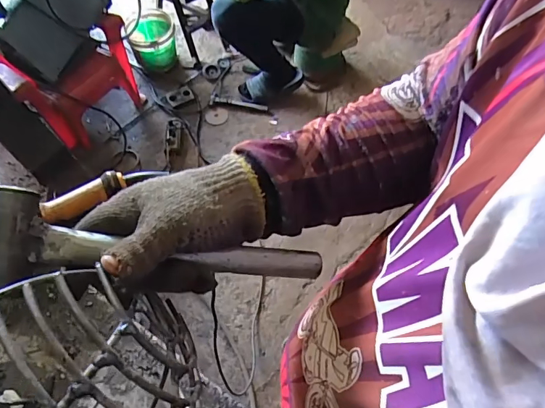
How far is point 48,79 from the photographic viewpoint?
1459mm

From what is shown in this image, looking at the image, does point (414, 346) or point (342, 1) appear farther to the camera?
point (342, 1)

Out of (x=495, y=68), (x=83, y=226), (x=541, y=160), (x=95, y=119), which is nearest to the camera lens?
(x=541, y=160)

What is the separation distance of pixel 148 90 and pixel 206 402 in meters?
1.567

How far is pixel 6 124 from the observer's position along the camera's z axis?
142.1 centimetres

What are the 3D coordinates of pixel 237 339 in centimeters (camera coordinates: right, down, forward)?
(-11.0, 41.6, 130.0)

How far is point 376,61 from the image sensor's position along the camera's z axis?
6.022 feet

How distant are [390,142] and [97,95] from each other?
1514mm

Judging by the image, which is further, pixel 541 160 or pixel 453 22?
pixel 453 22

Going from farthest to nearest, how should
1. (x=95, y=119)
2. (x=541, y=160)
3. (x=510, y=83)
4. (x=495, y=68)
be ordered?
(x=95, y=119) → (x=495, y=68) → (x=510, y=83) → (x=541, y=160)

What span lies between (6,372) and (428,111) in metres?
0.470

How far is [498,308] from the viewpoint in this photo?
0.184m

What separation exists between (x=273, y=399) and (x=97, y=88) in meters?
1.262

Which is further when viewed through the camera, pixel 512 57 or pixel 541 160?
pixel 512 57

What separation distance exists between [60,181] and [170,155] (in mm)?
421

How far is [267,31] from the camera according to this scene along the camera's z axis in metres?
1.539

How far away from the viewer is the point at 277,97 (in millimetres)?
1750

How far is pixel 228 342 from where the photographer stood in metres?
1.296

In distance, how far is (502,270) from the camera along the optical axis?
0.193 m

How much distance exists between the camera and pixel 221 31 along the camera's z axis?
4.701 feet

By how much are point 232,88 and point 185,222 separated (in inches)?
64.09

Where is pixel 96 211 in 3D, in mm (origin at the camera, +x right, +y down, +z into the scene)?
(-128, 6, 308)

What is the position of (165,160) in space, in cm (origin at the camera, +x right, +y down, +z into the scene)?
(-41.8, -16.6, 167.6)
